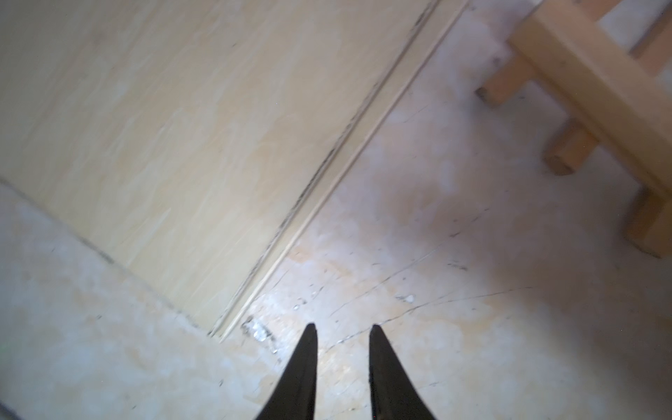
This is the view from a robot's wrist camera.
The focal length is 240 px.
> Give the distance from the end effector fingertips to the board at column 181, row 127.
about 174 millimeters
